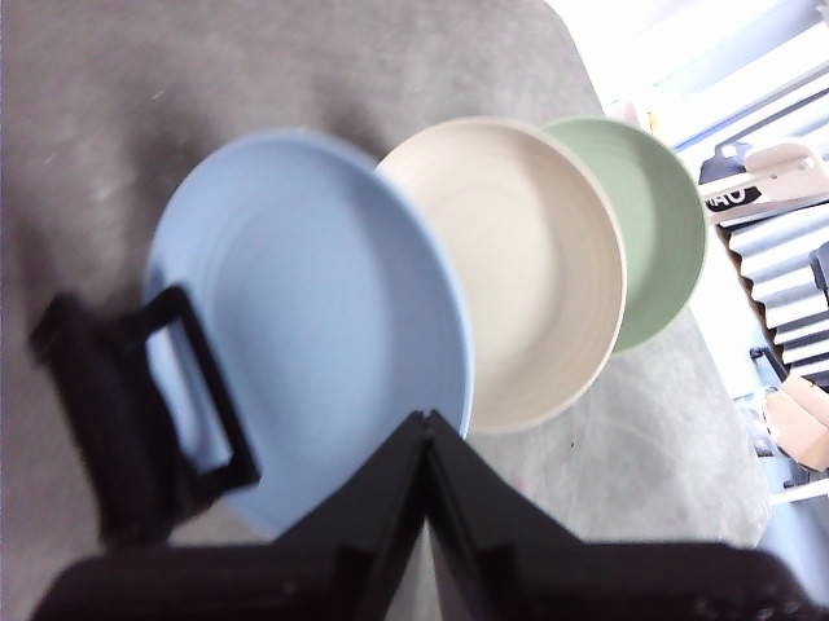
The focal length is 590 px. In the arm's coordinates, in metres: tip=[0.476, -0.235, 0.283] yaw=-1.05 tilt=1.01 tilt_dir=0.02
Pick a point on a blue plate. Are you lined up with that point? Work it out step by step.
Blue plate: pixel (315, 277)
Spot straight below the gripper: (117, 555)
Offset right in the picture: about 0.040 m
Offset up in the picture: about 0.127 m
Picture right, in the arm's axes = (cos(yaw), sin(yaw)) = (cos(-1.05), sin(-1.05)) = (0.498, -0.867)
Picture up, in the arm's axes = (-sin(yaw), cos(yaw)) = (0.867, 0.498)
Move = offset right * picture right + offset up * picture up = 0.040 * (0.498, -0.867) + 0.127 * (0.867, 0.498) = (0.130, 0.029) m
Target = tip + move = (0.476, -0.235) + (0.130, 0.029) = (0.606, -0.206) m
Length of the move = sqrt(0.130^2 + 0.029^2) = 0.133 m
Lined up (within 0.02 m)? 0.133 >= 0.02, so no
